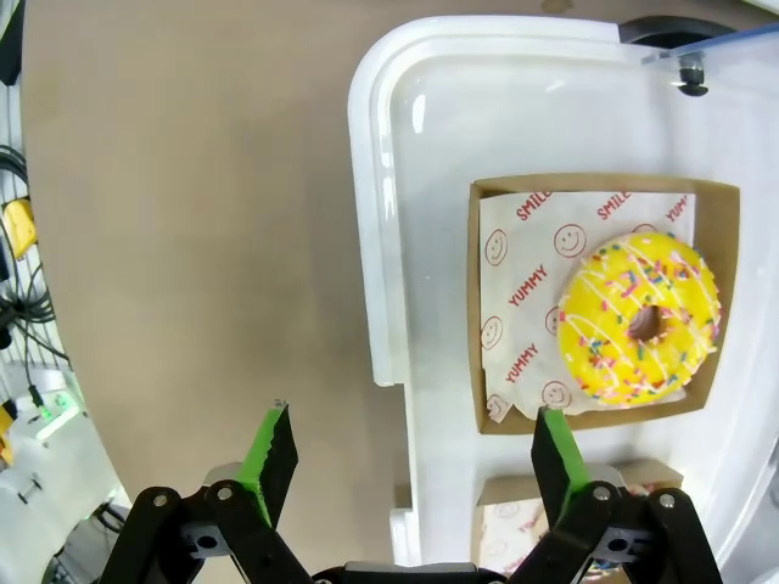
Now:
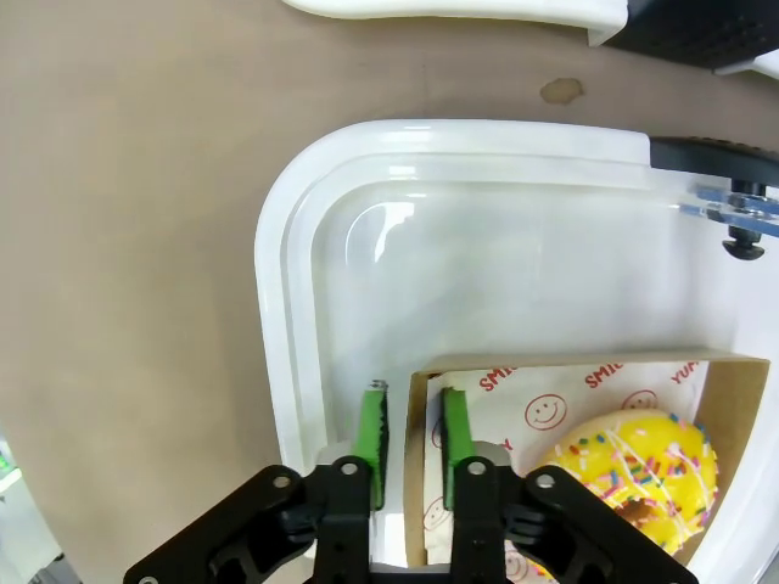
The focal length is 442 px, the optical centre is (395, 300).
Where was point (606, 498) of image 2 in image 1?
[628, 295]
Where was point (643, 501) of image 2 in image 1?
[660, 312]
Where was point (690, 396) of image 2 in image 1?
[685, 231]
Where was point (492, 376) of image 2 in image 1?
[525, 207]
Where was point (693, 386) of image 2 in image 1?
[685, 224]
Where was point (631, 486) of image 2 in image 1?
[646, 284]
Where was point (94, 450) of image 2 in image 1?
[171, 335]
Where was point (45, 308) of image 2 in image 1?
[134, 201]
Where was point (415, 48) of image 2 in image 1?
out of view
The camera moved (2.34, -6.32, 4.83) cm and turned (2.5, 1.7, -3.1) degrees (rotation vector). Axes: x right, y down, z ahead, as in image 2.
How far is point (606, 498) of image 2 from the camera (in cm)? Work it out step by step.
Match in image 1: (628, 295)
Lens distortion: too large to triangulate
Estimated depth ≈ 14.4 cm
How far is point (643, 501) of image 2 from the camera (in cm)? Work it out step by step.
Match in image 1: (660, 312)
Lens distortion: too large to triangulate
Estimated depth ≈ 15.4 cm
